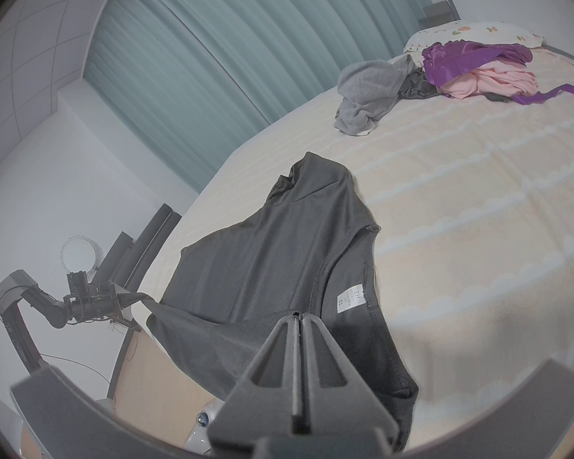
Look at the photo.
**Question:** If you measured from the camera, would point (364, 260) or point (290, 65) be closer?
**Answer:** Point (364, 260).

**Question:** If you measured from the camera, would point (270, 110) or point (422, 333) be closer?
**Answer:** Point (422, 333).

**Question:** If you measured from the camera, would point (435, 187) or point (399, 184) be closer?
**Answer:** Point (435, 187).

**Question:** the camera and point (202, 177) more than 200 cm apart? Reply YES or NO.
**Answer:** YES.

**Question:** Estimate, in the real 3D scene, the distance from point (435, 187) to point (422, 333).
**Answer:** Approximately 16.4 cm.

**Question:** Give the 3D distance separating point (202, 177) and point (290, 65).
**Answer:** Approximately 184.8 cm.

